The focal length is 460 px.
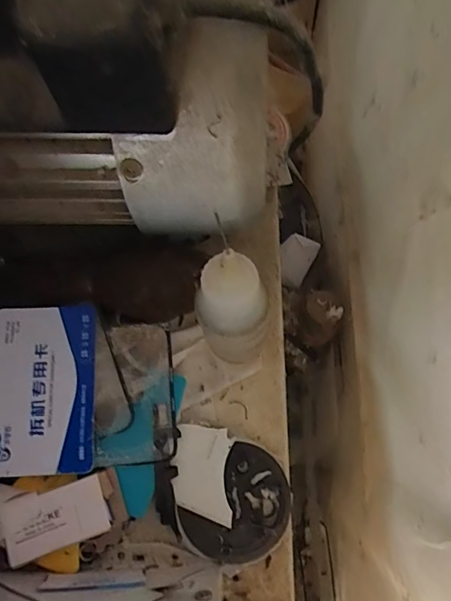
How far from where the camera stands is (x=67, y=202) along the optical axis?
0.199 meters

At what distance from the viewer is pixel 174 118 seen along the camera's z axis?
16.4cm

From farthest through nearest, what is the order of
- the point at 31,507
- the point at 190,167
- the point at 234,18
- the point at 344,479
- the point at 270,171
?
the point at 344,479 > the point at 270,171 > the point at 31,507 > the point at 190,167 > the point at 234,18

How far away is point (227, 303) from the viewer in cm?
19.1

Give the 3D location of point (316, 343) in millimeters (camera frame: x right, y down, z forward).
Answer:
(72, 34, 364)

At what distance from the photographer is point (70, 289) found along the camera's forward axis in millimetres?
258

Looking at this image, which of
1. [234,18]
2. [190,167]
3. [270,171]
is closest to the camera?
[234,18]

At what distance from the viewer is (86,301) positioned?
0.835ft

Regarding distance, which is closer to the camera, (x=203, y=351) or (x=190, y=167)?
(x=190, y=167)

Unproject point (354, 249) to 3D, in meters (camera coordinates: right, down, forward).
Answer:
(0.095, -0.037, 0.338)

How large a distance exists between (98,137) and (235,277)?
0.075 m

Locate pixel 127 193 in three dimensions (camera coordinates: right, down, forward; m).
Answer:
(-0.039, -0.043, 0.188)

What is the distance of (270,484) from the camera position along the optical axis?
24.4 centimetres

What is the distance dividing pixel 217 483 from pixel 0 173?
177mm

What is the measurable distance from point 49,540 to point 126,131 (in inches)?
7.40

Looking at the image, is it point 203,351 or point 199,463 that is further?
point 203,351

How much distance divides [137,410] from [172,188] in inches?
4.79

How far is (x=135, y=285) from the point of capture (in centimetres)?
25.2

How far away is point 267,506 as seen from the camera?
0.243 meters

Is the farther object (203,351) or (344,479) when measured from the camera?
(344,479)

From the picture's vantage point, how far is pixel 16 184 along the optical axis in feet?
0.634

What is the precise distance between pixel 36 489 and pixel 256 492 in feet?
0.366

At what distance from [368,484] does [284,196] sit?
0.989ft
